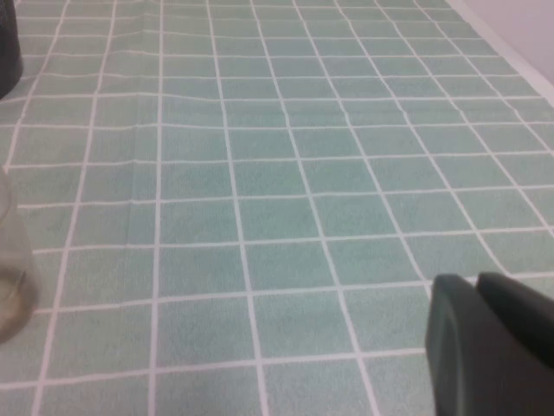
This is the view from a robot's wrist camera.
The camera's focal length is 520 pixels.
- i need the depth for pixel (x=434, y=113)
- approximately 53.0 centimeters
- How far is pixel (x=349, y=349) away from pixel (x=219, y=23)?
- approximately 50.1 centimeters
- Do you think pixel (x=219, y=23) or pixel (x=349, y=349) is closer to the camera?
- pixel (x=349, y=349)
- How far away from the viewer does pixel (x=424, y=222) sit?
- approximately 39.4 centimeters
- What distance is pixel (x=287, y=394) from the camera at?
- approximately 26.8 centimeters
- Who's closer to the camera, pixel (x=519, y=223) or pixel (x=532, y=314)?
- pixel (x=532, y=314)
